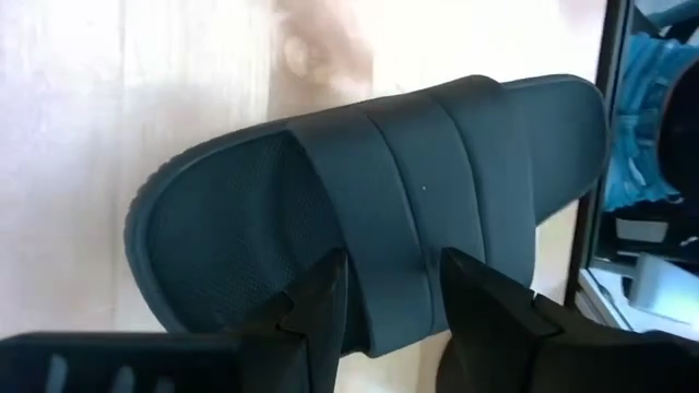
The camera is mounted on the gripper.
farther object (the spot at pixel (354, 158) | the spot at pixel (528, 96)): The spot at pixel (528, 96)
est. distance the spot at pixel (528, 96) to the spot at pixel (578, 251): 15.7 cm
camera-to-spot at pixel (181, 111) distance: 12.2 cm
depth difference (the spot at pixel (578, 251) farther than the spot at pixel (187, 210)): 15.2 cm
